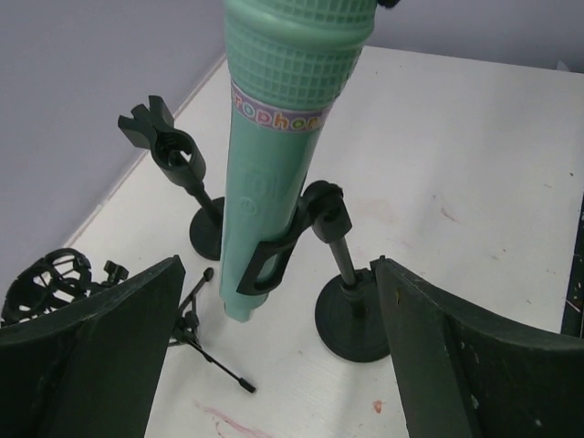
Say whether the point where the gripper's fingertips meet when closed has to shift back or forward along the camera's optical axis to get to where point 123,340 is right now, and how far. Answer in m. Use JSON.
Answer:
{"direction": "back", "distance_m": 0.050}

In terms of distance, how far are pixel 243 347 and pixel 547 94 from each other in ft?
2.057

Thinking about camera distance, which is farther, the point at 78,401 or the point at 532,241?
the point at 532,241

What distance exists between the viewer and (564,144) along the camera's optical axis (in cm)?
53.2

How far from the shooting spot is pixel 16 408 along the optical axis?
63mm

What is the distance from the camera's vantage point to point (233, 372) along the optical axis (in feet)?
1.472

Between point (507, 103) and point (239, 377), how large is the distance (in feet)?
1.962

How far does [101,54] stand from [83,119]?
11.0cm

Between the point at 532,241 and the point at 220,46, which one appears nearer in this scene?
the point at 532,241

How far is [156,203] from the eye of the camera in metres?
0.620

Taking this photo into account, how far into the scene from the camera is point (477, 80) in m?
0.630

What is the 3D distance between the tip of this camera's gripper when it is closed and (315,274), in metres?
0.355

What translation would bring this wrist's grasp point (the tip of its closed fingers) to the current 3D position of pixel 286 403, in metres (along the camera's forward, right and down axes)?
(0.271, -0.002, 0.194)

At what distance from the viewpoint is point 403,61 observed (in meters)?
0.692

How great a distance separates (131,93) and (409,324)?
0.684 meters

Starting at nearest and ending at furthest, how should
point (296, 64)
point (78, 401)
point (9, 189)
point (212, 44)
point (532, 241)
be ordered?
point (78, 401)
point (296, 64)
point (532, 241)
point (9, 189)
point (212, 44)

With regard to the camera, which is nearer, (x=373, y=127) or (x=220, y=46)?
(x=373, y=127)

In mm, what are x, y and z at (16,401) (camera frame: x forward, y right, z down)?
(63, -49, 31)

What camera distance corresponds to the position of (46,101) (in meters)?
0.524

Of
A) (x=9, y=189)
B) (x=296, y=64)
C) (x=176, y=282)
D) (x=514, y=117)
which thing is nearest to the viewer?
(x=296, y=64)

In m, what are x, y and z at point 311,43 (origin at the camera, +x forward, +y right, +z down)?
(0.114, 0.006, -0.058)

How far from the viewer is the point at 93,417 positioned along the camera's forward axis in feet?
0.279

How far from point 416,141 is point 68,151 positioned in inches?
22.35

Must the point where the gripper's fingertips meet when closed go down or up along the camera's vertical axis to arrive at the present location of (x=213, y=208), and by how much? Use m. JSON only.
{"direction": "up", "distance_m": 0.040}

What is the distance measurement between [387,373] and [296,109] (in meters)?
0.373

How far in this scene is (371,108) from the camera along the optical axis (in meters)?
0.642

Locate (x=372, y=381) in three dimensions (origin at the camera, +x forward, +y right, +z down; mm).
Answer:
(415, 92, 185)
